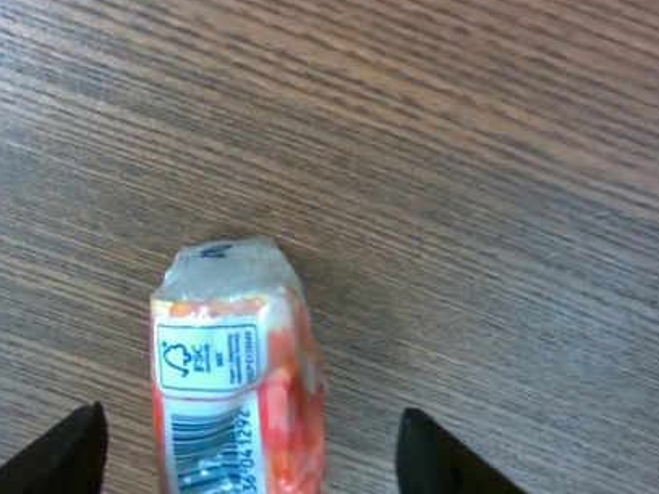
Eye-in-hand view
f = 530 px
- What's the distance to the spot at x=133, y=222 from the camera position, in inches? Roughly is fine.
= 5
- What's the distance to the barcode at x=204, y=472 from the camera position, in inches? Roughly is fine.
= 3
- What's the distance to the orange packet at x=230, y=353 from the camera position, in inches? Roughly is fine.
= 3
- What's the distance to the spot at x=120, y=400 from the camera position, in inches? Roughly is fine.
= 5
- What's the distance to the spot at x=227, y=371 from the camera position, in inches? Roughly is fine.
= 3
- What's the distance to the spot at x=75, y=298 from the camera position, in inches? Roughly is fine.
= 5
